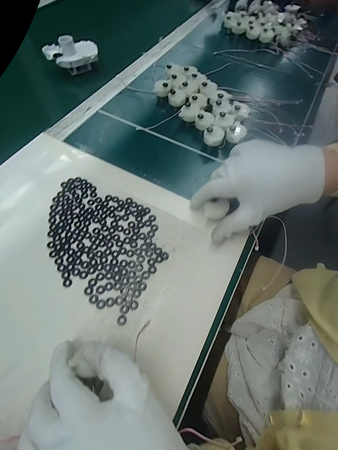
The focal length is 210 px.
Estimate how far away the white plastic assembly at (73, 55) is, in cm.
44.6
